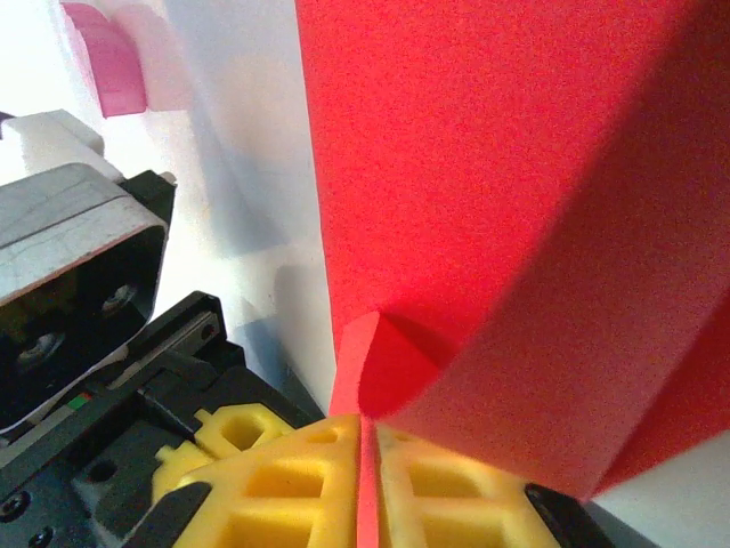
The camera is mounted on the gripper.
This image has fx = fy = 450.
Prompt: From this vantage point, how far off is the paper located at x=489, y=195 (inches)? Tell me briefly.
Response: Close to 2.4 in.

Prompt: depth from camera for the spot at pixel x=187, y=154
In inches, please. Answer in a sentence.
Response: Its depth is about 7.8 in.

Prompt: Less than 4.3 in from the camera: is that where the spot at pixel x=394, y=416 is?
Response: Yep.

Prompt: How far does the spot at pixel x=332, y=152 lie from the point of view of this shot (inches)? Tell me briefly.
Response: Close to 3.5 in.

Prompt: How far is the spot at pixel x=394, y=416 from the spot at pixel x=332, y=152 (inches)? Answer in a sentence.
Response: That's roughly 2.0 in.

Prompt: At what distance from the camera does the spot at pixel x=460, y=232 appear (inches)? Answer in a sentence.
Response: That's 2.7 in.

